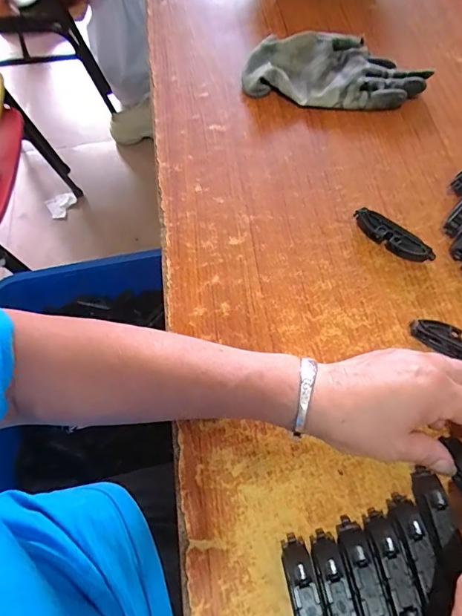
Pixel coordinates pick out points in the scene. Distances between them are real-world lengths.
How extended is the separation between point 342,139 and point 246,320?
248 millimetres

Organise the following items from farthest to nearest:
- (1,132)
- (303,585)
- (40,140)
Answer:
(40,140) → (1,132) → (303,585)

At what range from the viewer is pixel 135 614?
341 millimetres

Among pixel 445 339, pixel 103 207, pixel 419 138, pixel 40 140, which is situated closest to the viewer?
pixel 445 339

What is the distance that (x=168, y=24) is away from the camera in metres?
0.596

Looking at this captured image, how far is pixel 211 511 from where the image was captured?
31.4cm

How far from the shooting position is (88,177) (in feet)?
4.130

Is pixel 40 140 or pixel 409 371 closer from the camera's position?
pixel 409 371

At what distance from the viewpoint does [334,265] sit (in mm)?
407

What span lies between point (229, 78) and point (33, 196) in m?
0.896

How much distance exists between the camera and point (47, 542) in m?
0.345

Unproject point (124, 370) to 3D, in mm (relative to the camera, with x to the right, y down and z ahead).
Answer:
(-72, 43, 292)

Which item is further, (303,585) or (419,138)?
(419,138)

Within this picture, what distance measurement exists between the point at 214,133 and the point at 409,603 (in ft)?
1.520

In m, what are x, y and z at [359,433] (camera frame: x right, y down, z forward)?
(0.082, 0.081, 0.276)

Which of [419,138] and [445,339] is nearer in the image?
[445,339]

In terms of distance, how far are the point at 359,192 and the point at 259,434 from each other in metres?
0.267

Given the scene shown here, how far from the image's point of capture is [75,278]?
0.758 metres

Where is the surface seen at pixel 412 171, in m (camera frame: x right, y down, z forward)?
(0.192, -0.145, 0.456)

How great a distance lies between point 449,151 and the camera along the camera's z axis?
46.6 centimetres

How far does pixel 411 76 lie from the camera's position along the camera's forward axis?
491 mm

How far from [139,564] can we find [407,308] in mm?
317

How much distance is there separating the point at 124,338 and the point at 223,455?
119 mm
